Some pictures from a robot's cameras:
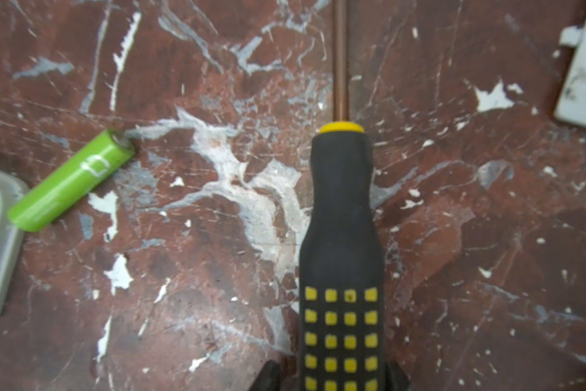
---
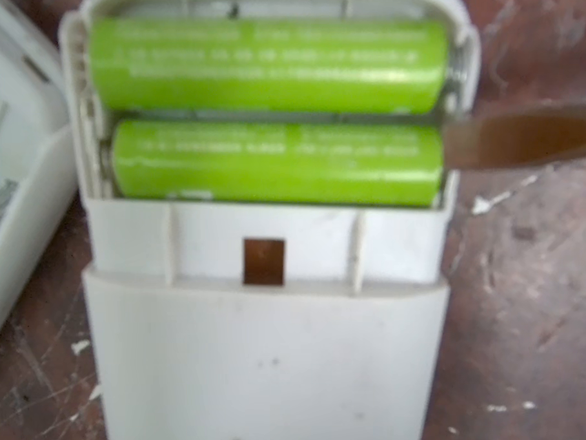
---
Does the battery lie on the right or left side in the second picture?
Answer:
Left.
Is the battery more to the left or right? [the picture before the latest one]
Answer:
Left.
